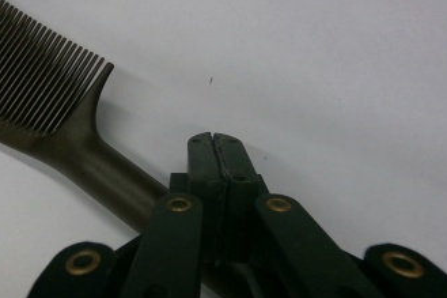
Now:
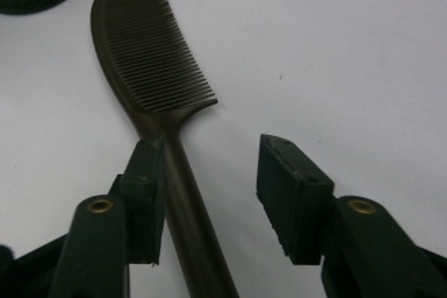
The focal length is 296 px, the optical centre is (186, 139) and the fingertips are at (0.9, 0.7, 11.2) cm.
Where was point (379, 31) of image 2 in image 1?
[323, 14]
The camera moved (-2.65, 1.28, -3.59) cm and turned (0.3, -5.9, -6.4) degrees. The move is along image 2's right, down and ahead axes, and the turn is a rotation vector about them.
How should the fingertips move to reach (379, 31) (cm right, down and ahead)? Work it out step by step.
Same point in image 1: (323, 14)
Lens distortion: small
Corrected for the turn = (323, 14) rotated by (-0.3, 5.9, 6.4) degrees = (376, 27)
Disparity in y = 27 − 31 = -4 px, too small to triangulate
Depth by eye ≈ 18.0 cm
Right of the camera = (x − centre x) × depth / focal length = (379 − 186) × 18.0 / 296 = 11.7 cm
Down from the camera = (y − centre y) × depth / focal length = (31 − 139) × 18.0 / 296 = -6.6 cm
From the fingertips = (right, down, depth) − fingertips = (11.7, -6.6, 18.0) − (0.9, 0.7, 11.2) = (10.8, -7.3, 6.8) cm
Between the fingers? no
